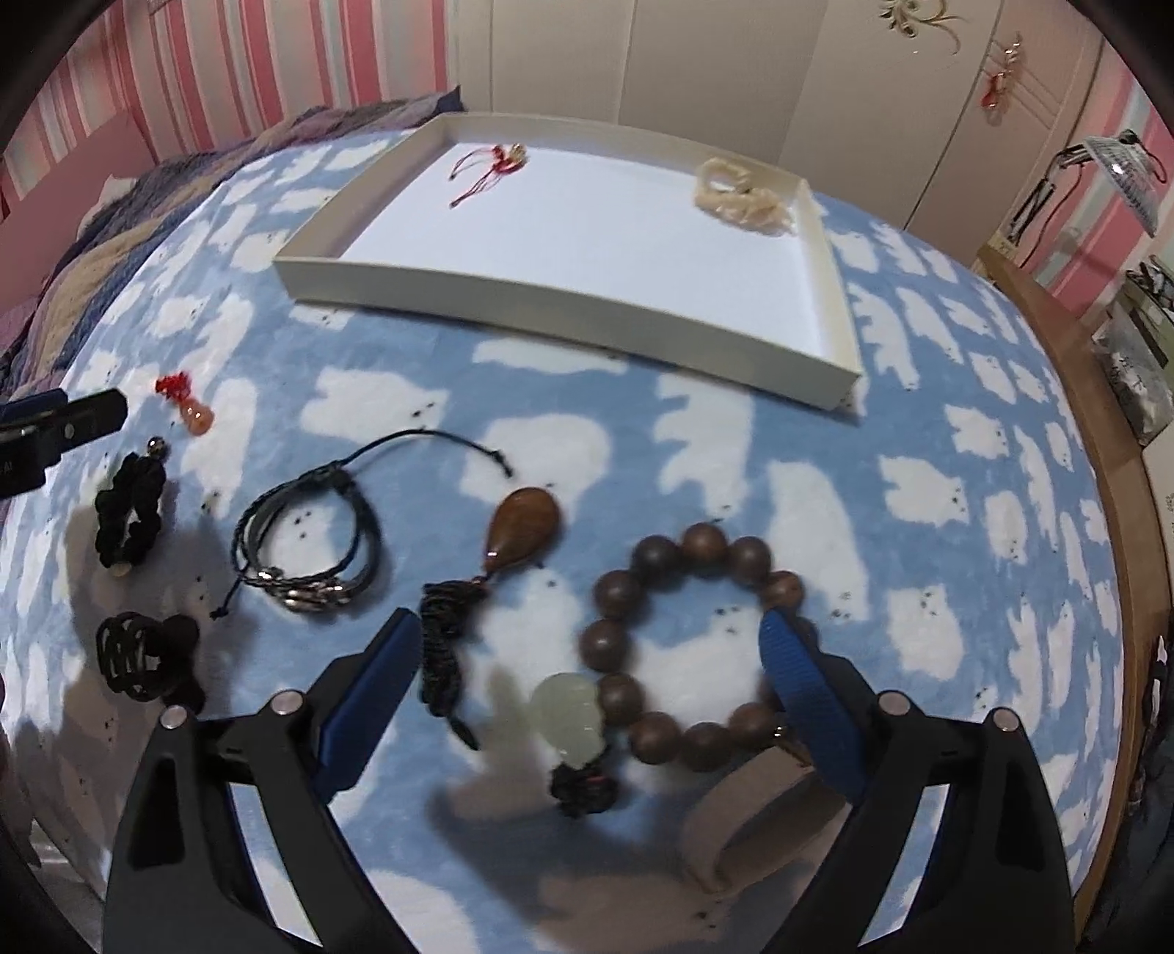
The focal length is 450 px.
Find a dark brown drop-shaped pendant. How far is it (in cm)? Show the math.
Position in the image: (523, 525)
Edge pixels: (485, 543), (558, 507)
Size in the image = sqrt((558 - 485)**2 + (543 - 507)**2) = 81 px
Real size ~ 3.1 cm
Distance = focal length * real size / size in the image = 450 * 3.1 / 81 = 17.2 cm
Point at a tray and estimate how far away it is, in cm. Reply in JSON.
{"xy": [588, 246], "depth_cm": 25.6}
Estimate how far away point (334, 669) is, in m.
0.077
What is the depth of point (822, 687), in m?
0.076
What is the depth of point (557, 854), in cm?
12.0
